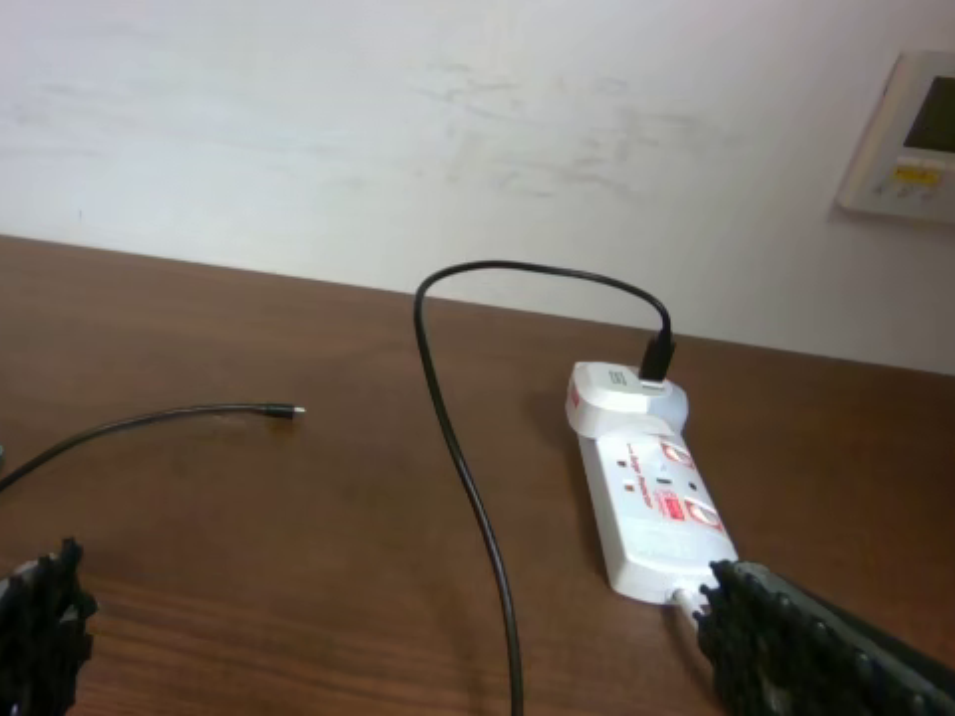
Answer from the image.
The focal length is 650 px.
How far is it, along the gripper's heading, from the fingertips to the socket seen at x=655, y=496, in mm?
220 mm.
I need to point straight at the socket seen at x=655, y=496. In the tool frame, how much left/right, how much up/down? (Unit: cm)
14.0 cm to the right, 14.6 cm down.
